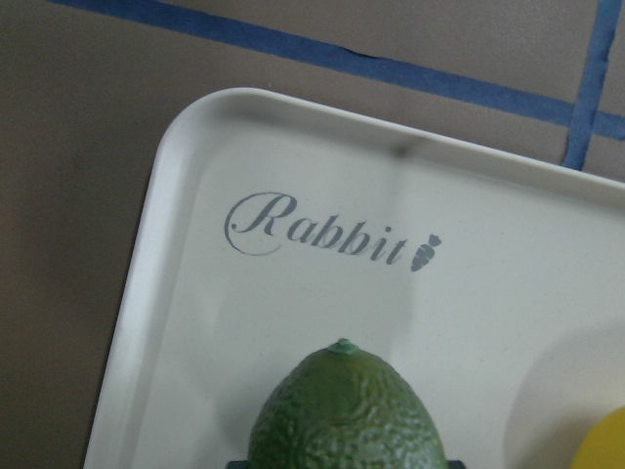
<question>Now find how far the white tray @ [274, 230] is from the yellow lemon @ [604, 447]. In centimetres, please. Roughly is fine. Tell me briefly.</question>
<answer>That's roughly 16cm.</answer>
